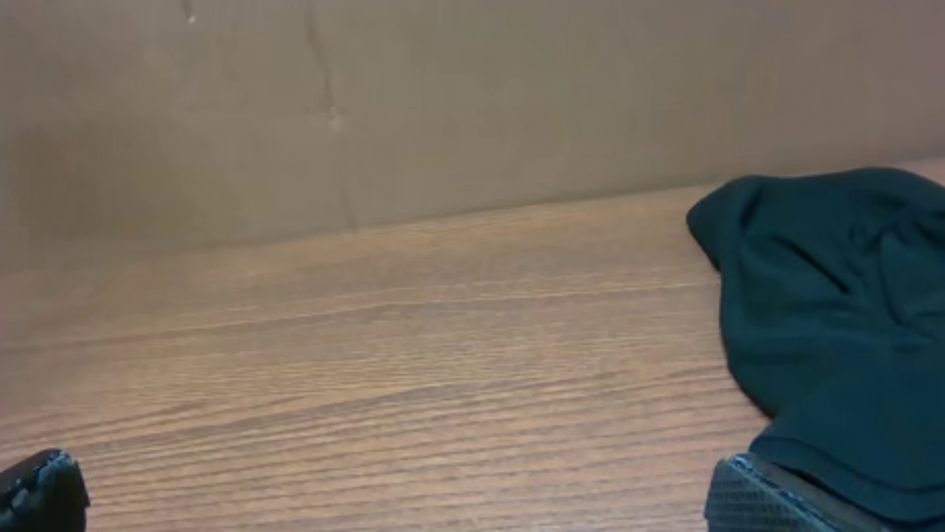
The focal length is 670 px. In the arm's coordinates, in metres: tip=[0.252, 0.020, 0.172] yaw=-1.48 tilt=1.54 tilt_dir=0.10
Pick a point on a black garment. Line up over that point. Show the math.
Black garment: pixel (890, 296)
Spot straight below the gripper: below the image
Error right in the image ≈ 0.259 m
Error up in the image ≈ 0.264 m
Image right, in the arm's axes = (cos(yaw), sin(yaw)) = (cos(-1.48), sin(-1.48)) = (0.091, -0.996)
Image up, in the arm's axes = (-sin(yaw), cos(yaw)) = (0.996, 0.091)
Move = error right * image right + error up * image up = 0.259 * (0.091, -0.996) + 0.264 * (0.996, 0.091) = (0.287, -0.234) m
Goal = tip + move = (0.252, 0.020) + (0.287, -0.234) = (0.539, -0.214) m
Length of the move = sqrt(0.287^2 + (-0.234)^2) = 0.370 m
Lined up already (within 0.02 m)? 0.370 >= 0.02, so no
